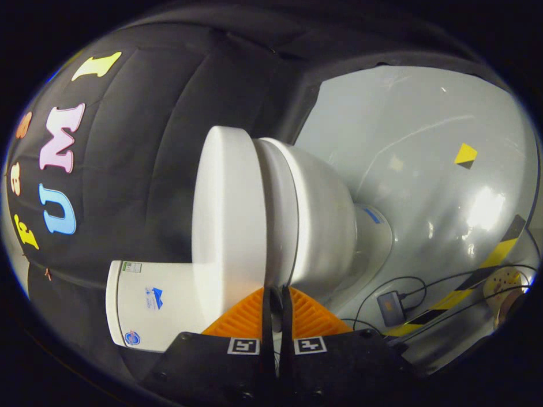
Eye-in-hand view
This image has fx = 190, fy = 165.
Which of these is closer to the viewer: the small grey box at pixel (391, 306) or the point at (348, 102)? The small grey box at pixel (391, 306)
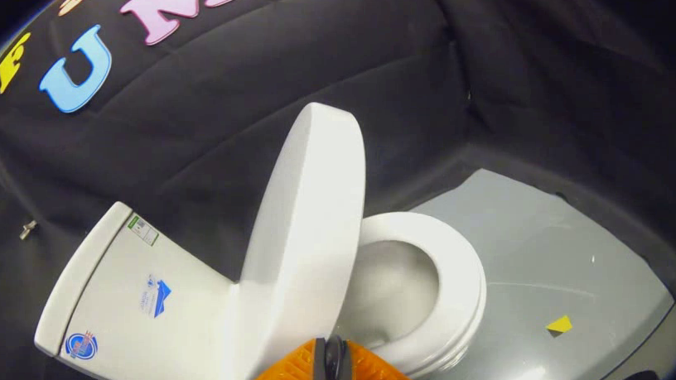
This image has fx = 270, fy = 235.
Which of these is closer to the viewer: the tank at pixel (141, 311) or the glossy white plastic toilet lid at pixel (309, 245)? The glossy white plastic toilet lid
